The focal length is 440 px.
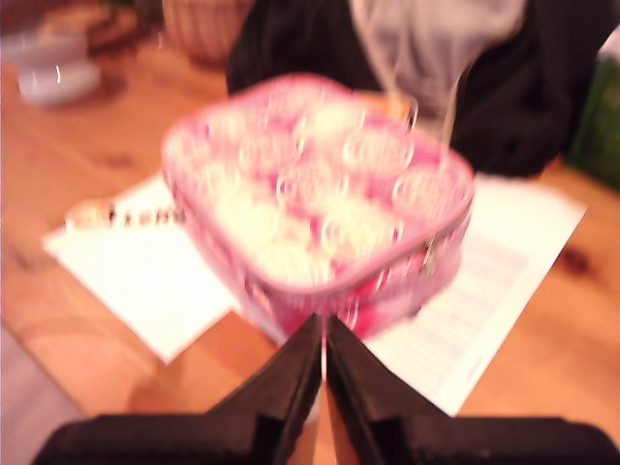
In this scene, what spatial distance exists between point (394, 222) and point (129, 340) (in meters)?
0.23

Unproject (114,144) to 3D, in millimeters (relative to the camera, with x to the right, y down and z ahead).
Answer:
(-257, -115, 562)

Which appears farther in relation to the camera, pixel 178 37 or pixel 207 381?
pixel 178 37

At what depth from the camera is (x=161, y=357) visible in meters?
0.33

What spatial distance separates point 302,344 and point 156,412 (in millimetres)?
242

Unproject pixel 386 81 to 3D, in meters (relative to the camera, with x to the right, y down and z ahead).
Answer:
(0.086, -0.189, 0.543)

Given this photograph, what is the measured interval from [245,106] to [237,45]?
22.4cm

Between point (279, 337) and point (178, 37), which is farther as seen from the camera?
point (178, 37)

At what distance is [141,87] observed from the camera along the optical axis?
26.82 inches

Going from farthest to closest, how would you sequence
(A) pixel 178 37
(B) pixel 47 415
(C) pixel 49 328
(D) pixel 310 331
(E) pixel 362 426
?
(A) pixel 178 37 → (C) pixel 49 328 → (B) pixel 47 415 → (D) pixel 310 331 → (E) pixel 362 426

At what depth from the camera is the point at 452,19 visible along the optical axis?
0.49 metres

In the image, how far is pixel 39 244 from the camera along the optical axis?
0.43 m

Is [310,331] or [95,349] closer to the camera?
[310,331]

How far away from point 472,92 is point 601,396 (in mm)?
326

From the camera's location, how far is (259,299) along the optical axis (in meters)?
0.31

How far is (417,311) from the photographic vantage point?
1.161 ft

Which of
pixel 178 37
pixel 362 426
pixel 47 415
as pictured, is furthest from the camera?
pixel 178 37

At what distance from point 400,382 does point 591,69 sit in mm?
472

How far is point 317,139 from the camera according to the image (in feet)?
1.24

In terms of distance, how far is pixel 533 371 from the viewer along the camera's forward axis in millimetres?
312

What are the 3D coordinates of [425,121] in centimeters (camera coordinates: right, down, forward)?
(13.1, -13.6, 52.8)

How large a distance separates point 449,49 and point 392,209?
0.28 meters

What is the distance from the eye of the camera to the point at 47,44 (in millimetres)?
626
